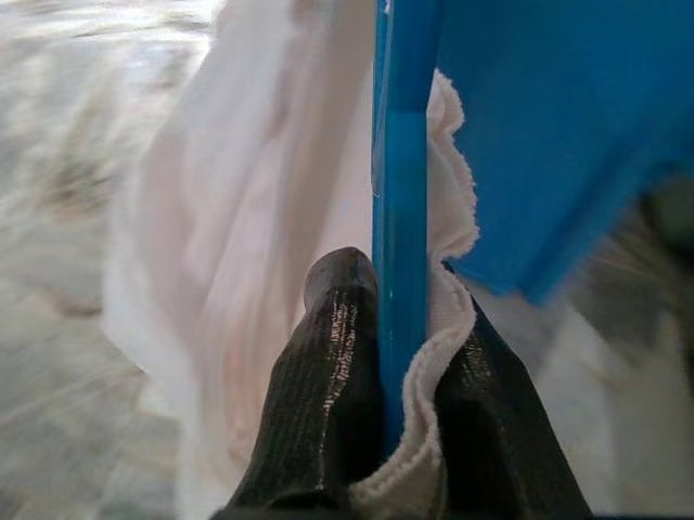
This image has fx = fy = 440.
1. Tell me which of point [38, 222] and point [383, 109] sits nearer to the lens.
Point [383, 109]
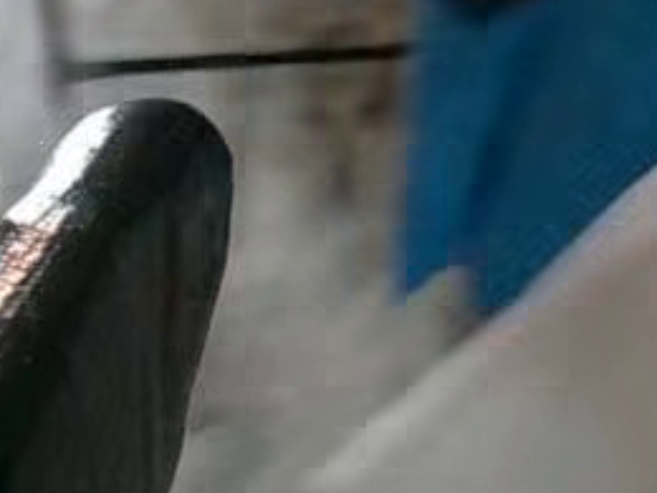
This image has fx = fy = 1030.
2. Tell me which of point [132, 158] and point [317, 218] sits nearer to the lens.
Point [132, 158]
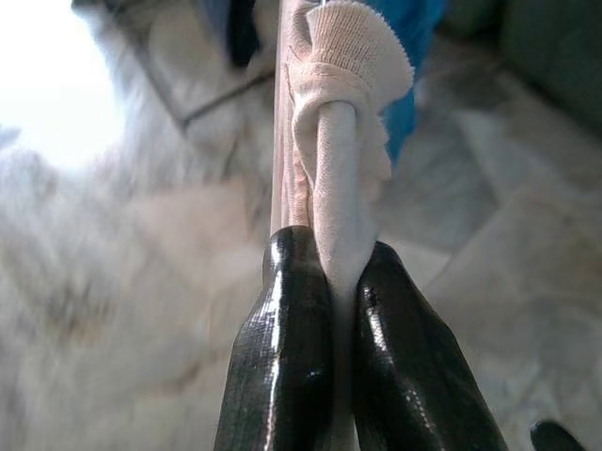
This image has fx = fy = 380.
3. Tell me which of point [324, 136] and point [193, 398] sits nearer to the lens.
Point [324, 136]
